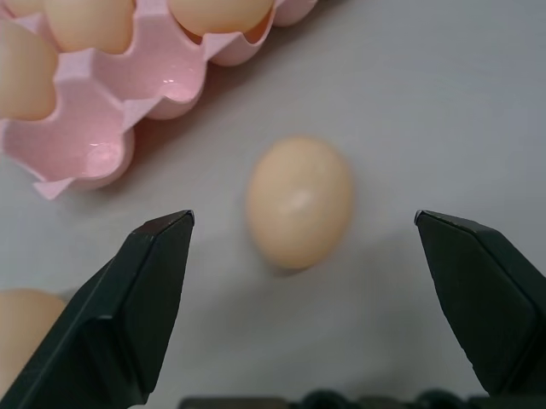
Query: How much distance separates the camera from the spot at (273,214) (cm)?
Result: Around 10.9 centimeters.
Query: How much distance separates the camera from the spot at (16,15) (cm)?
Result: Around 16.9 centimeters.
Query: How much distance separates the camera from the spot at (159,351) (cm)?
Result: Around 7.4 centimeters.
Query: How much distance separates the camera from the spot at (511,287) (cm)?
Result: Around 6.3 centimeters.
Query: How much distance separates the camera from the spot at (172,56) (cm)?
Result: Around 16.0 centimeters.
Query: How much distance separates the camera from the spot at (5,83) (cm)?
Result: Around 13.7 centimeters.
